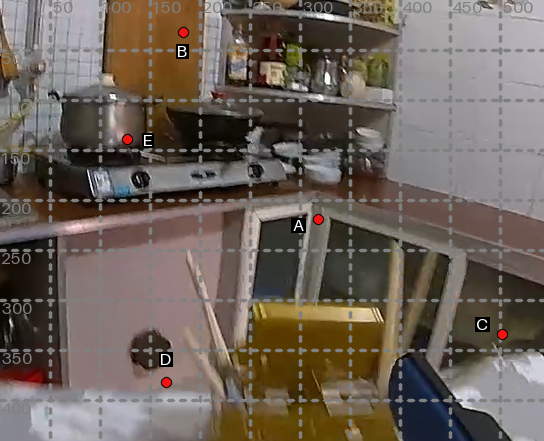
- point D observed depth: 1.47 metres
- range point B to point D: 1.27 metres
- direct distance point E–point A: 0.71 metres
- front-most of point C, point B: point C
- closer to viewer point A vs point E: point E
